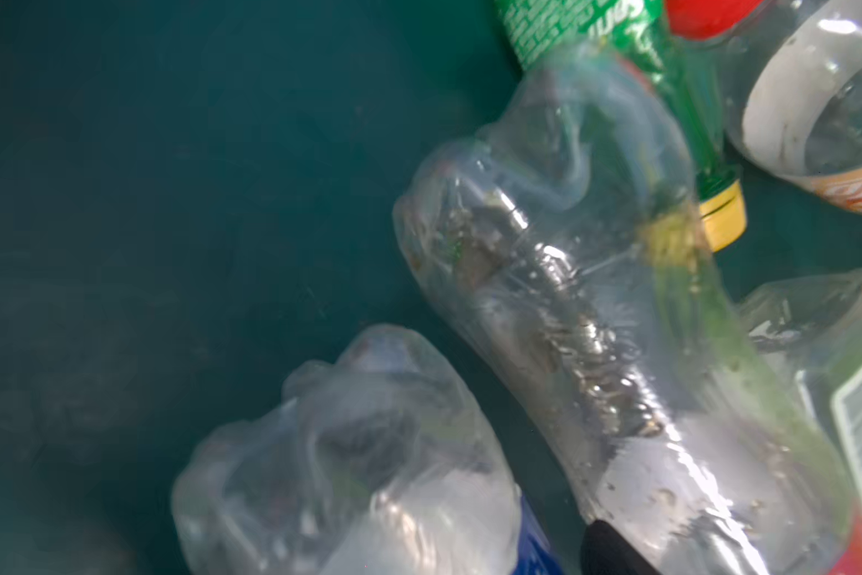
Is the gripper located left or right of the green Sprite bottle at (555, 2) in the camera view?
A: right B: left
Answer:
B
Gripper should avoid the green Sprite bottle at (555, 2). Up or down in the image?
A: down B: up
Answer:
A
Will moving the gripper forward by 0.08 metres undershoot the green Sprite bottle at (555, 2) at the fingertips?
A: No B: Yes
Answer:
A
